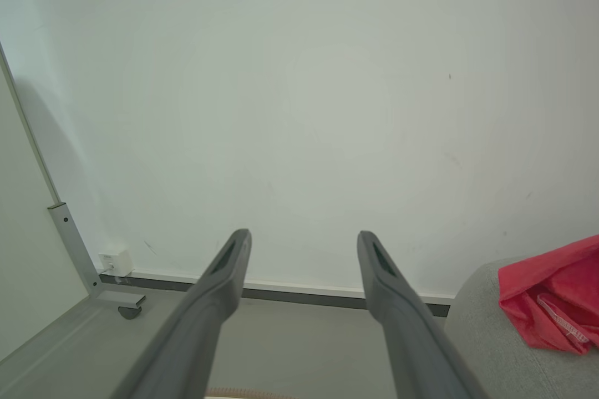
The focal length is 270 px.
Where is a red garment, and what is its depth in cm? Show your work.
Location: (580, 301)
Edges: (580, 240), (580, 353)
Apparent size = 353 - 240 = 113 px
Physical size ≈ 10.9 cm
Distance from the camera = focal length * physical size / apparent size = 270 * 10.9 / 113 = 26.0 cm
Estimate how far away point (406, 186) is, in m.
0.62
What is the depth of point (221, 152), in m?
0.70
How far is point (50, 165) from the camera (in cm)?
86.2
